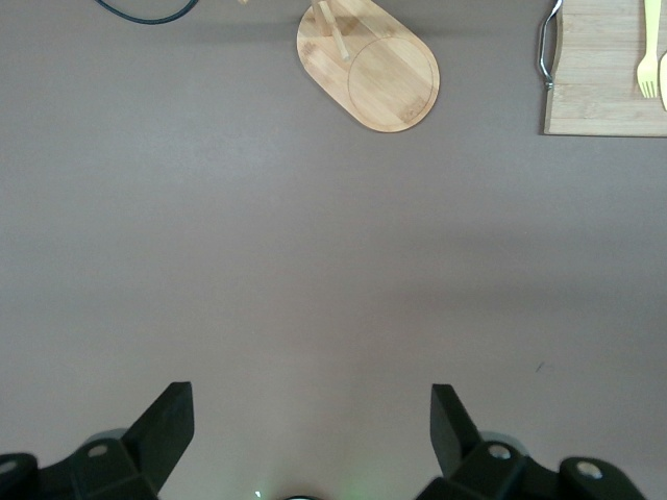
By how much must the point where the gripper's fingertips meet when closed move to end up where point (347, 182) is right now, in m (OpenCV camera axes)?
(0.026, -0.168, 0.435)

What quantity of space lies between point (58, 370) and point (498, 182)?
2.504ft

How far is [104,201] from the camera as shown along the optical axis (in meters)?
0.61

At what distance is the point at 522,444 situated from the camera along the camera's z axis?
66.0 cm

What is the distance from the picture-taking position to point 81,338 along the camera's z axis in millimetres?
653

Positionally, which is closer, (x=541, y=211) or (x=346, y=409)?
(x=541, y=211)

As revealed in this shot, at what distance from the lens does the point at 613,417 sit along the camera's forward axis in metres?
0.65

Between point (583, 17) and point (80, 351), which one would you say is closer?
point (583, 17)

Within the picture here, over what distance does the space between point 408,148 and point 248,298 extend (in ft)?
1.09

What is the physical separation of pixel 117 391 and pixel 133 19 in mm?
576

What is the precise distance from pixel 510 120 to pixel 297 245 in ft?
1.18

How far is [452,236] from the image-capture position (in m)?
0.61

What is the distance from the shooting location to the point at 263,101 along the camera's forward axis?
1.914 feet

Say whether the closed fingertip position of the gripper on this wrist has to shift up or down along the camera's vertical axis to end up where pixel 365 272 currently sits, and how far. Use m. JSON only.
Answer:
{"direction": "up", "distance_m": 0.035}

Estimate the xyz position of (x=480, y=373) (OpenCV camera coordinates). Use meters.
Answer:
(0.230, 0.190, 0.642)

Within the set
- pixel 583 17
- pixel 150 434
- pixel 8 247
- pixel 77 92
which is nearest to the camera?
pixel 150 434

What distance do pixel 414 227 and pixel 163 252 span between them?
388 millimetres

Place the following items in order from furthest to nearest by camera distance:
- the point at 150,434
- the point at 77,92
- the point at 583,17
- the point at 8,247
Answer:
the point at 8,247 → the point at 77,92 → the point at 583,17 → the point at 150,434

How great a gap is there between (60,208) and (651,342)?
37.04 inches

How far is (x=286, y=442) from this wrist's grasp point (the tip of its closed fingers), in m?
0.57

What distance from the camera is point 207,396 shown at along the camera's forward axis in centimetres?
66.3

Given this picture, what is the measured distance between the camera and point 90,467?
3.93 inches

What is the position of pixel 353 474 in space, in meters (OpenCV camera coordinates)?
(0.029, 0.372, 0.679)

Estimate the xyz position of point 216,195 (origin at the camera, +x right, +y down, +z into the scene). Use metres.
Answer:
(-0.182, -0.089, 0.608)

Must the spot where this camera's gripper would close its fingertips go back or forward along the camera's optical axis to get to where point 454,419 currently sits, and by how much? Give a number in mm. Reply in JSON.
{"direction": "back", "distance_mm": 41}

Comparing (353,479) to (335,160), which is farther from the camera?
(353,479)

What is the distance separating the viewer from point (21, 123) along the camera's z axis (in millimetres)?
599
